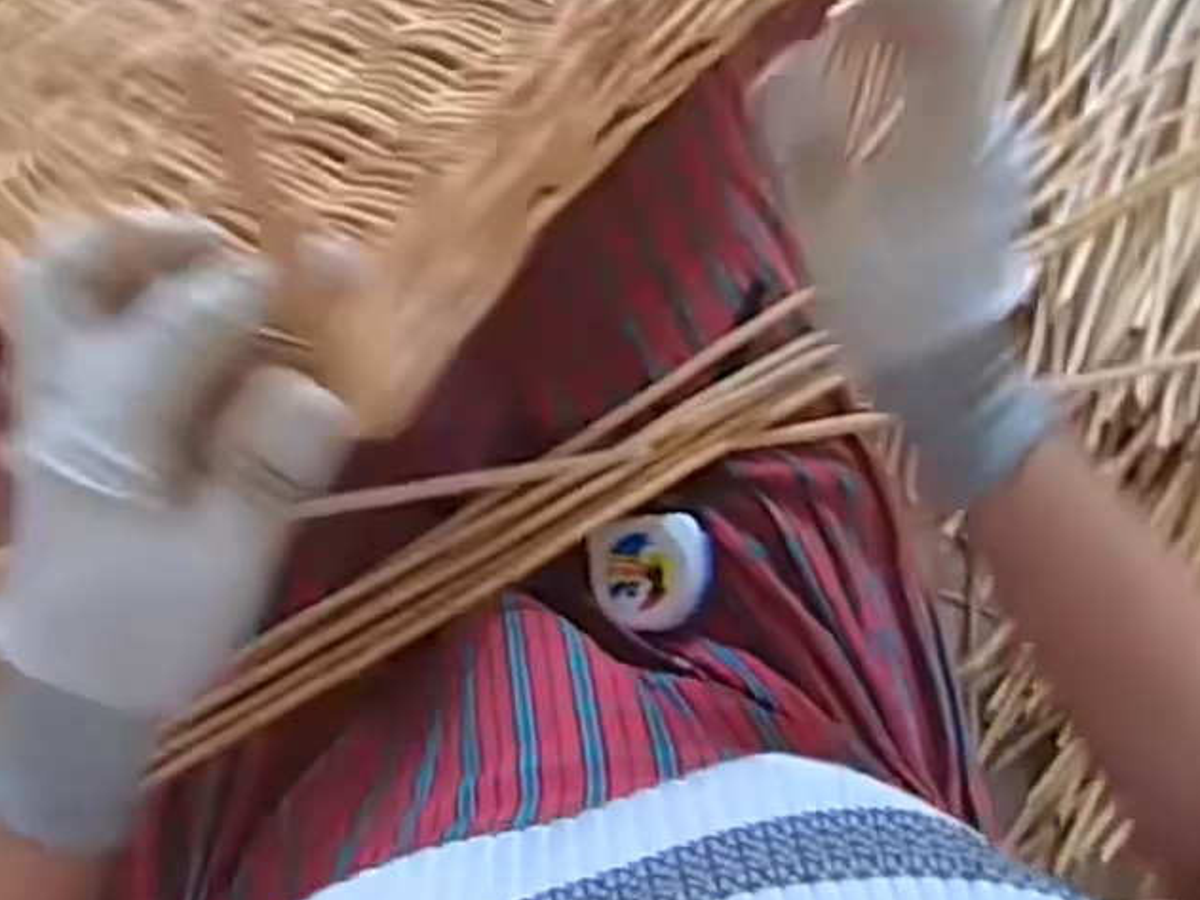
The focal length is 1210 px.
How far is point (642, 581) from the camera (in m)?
0.520
